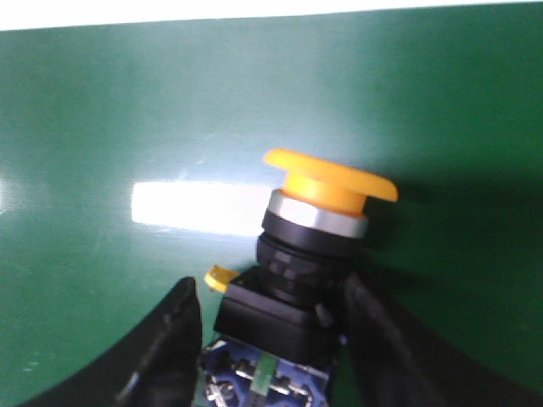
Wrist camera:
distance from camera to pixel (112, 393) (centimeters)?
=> About 6.4 centimeters.
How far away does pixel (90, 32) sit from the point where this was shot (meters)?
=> The depth is 0.163 meters.
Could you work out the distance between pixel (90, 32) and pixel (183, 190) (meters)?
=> That's roughly 0.073 meters.
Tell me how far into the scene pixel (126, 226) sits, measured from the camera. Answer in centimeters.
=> Looks like 15.6 centimeters.
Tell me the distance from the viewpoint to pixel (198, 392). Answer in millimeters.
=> Maybe 77 millimeters.
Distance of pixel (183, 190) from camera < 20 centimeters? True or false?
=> True.
